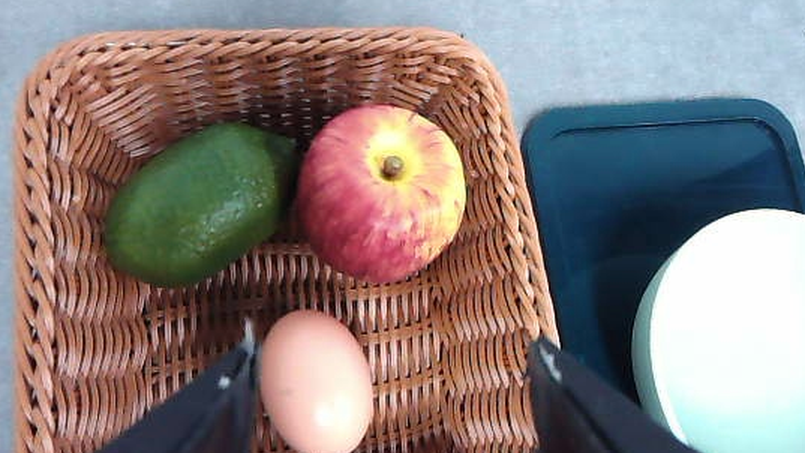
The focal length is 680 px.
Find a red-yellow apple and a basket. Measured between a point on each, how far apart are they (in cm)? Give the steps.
Red-yellow apple: pixel (380, 194), depth ≈ 25.9 cm
Basket: pixel (110, 344), depth ≈ 27.0 cm
Gap across the image ≈ 12.2 cm
Depth gap = 27.0 - 25.9 = 1.1 cm
Distance = √(gap across the image² + depth gap²) = √(12.2² + 1.1²) = 12.2 cm
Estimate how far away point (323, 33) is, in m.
0.293
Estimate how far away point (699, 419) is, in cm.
34.4
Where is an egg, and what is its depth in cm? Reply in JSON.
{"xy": [314, 366], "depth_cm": 26.5}
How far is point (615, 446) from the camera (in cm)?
8.9
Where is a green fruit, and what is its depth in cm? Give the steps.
Location: (213, 194)
Edges: (113, 263), (293, 141)
Apparent size = √((293 - 113)² + (263 - 141)²) = 217 px
Real size ≈ 8.6 cm
Distance from the camera = focal length × real size / apparent size = 680 × 8.6 / 217 = 26.9 cm
